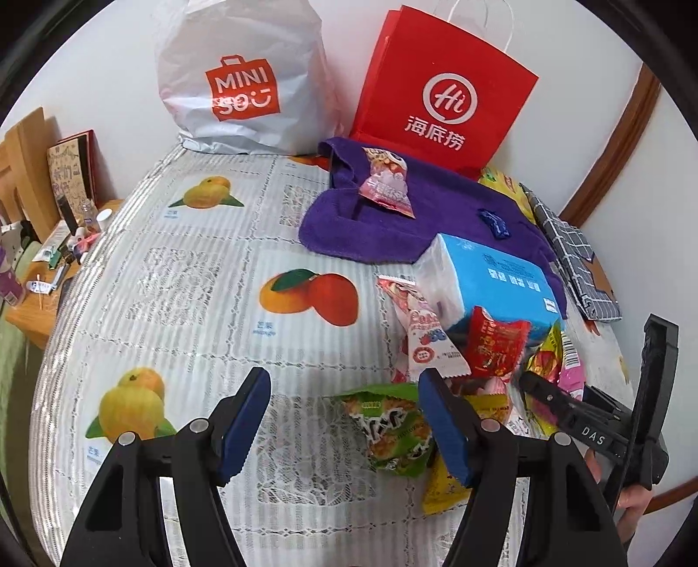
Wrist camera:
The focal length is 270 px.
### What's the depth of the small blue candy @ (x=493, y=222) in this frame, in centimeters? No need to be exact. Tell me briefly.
Estimated at 36cm.

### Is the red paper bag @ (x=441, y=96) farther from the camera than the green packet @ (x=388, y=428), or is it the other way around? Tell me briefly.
the red paper bag

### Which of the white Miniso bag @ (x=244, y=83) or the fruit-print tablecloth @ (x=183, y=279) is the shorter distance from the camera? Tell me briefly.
That would be the fruit-print tablecloth.

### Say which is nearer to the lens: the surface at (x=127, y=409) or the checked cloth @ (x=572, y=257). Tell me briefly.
the surface at (x=127, y=409)

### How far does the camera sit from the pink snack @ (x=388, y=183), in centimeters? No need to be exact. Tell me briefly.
28cm from the camera.

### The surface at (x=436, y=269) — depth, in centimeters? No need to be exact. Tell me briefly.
Its depth is about 22cm.

